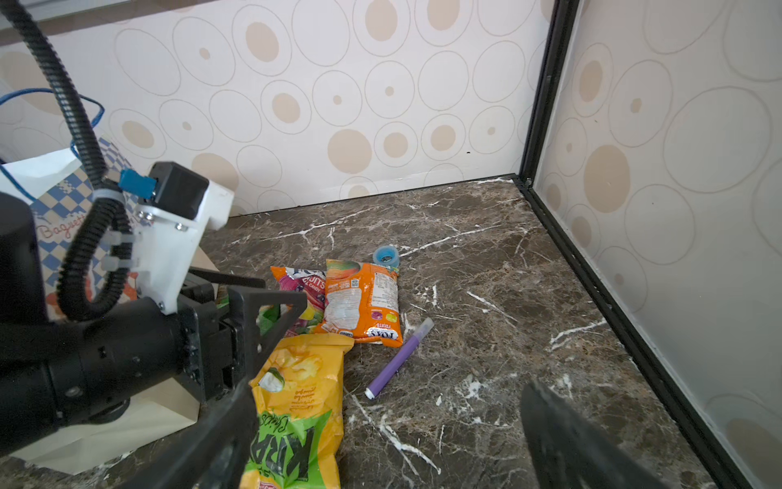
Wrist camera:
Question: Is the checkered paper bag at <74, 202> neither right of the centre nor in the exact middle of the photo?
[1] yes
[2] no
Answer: 1

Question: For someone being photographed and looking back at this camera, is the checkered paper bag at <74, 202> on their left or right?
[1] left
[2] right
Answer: 2

